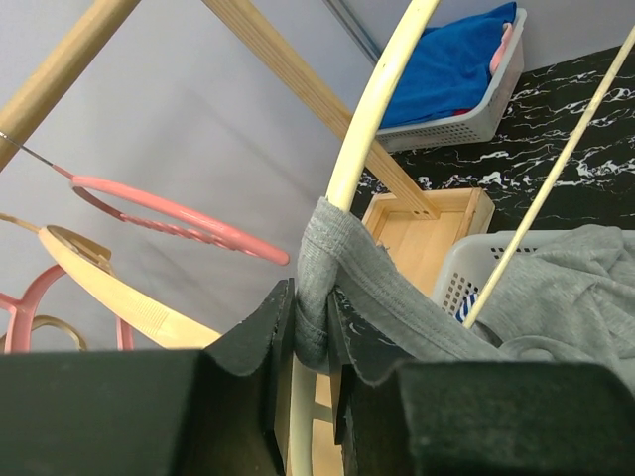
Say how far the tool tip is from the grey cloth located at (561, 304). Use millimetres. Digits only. 230
